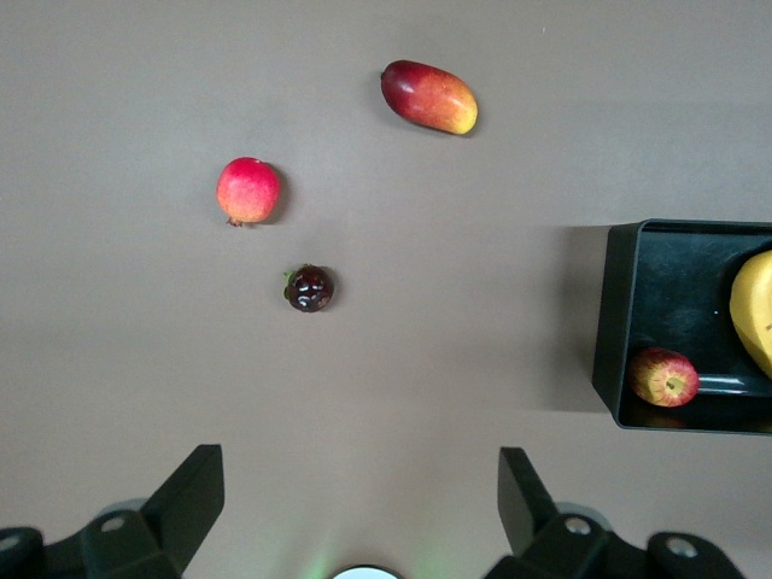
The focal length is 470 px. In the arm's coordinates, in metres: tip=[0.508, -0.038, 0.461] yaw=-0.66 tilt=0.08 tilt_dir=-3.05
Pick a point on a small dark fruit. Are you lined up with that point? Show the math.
Small dark fruit: pixel (309, 288)
Going straight down, the gripper lands at: (403, 290)
Offset right in the image ≈ -0.116 m
Offset up in the image ≈ 0.010 m
Image right, in the arm's axes = (cos(yaw), sin(yaw)) = (cos(-0.66), sin(-0.66)) = (0.790, -0.613)
Image up, in the arm's axes = (-sin(yaw), cos(yaw)) = (0.613, 0.790)
Move = offset right × image right + offset up × image up = -0.116 × (0.790, -0.613) + 0.010 × (0.613, 0.790) = (-0.086, 0.079) m
New position = tip + move = (0.508, -0.038) + (-0.086, 0.079) = (0.422, 0.041) m
Distance to move = √((-0.086)² + 0.079²) = 0.117 m
Lined up (within 0.02 m)? 0.117 ≥ 0.02, so no
